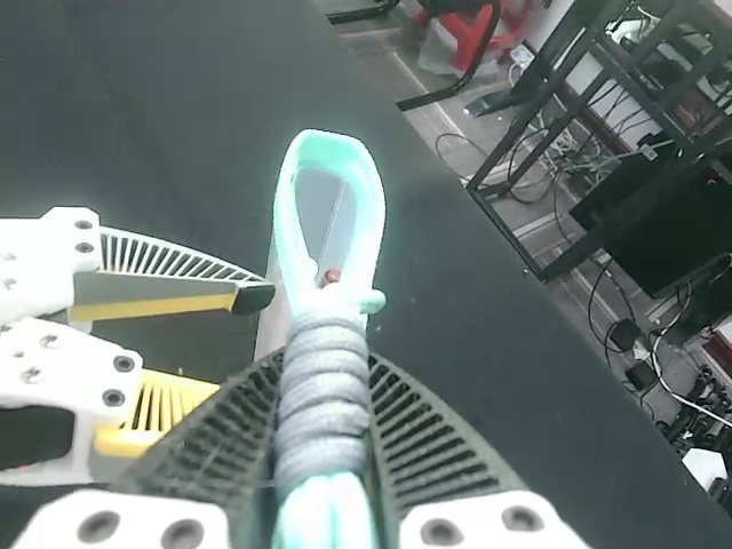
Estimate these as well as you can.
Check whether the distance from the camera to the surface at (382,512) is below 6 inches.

Yep.

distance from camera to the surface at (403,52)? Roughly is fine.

About 80 inches.

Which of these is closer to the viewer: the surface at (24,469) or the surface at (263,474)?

The surface at (263,474), it seems.

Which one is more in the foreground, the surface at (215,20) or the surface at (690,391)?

The surface at (215,20) is closer to the camera.

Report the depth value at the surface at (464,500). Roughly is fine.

It's about 3 inches away.

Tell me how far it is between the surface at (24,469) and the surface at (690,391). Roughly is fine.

My estimate is 75 inches.

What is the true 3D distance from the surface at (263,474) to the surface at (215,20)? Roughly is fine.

Approximately 25 inches.

